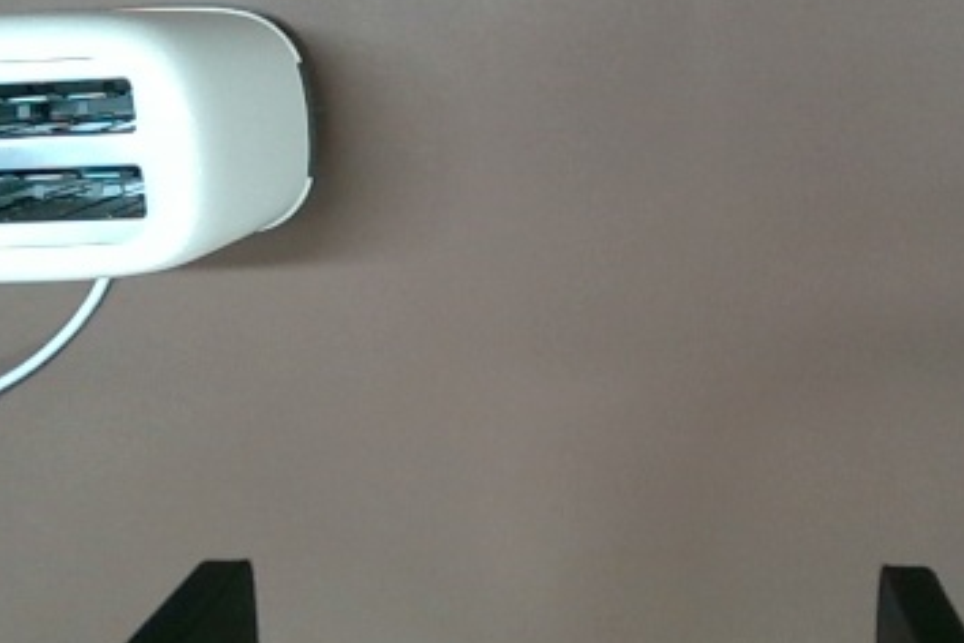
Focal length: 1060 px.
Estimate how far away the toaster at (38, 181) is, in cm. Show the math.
Actual size ≈ 13.1 cm
Edge pixels: (30, 14), (44, 281)
Size in pixels = √((44 - 30)² + (281 - 14)²) = 267 px
Distance = focal length · actual size / size in pixels = 1060 · 13.1 / 267 = 52.0 cm
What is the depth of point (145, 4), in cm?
64.6
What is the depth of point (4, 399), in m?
0.700
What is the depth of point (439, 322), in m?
0.678
